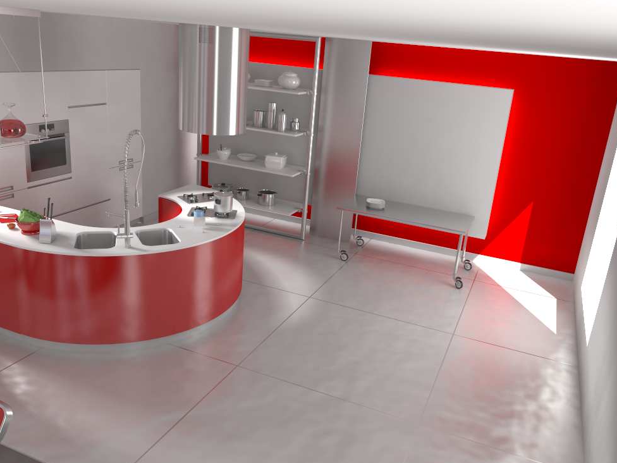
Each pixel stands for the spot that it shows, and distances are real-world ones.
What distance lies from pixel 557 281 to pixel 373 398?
3.68 metres

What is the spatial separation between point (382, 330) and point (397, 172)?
2494 mm

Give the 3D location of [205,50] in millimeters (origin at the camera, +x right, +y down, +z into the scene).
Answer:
(-902, -1590, 4922)

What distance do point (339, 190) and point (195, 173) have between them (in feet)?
8.17

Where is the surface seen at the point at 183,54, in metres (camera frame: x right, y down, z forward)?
(-1.12, -1.59, 5.03)

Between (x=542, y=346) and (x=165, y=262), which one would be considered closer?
(x=165, y=262)

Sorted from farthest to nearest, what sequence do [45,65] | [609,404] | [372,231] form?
[372,231], [45,65], [609,404]

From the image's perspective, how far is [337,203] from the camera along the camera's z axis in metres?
7.48

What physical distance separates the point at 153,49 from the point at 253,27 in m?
3.88

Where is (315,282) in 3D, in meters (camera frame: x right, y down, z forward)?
(0.08, 0.57, 6.26)

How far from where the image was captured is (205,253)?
4.78 metres

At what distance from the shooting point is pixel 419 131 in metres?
6.87

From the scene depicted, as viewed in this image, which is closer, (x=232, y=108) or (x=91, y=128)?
(x=232, y=108)

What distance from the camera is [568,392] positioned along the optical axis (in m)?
4.58

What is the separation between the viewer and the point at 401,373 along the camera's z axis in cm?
465

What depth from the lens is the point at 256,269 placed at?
21.2 ft

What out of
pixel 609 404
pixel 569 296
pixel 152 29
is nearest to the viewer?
pixel 609 404

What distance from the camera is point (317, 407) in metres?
4.13

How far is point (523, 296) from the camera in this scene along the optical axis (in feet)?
20.8

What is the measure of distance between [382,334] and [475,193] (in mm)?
2488

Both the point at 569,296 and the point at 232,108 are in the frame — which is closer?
the point at 232,108

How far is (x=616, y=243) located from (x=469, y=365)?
1553mm

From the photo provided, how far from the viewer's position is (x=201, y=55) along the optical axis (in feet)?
16.2
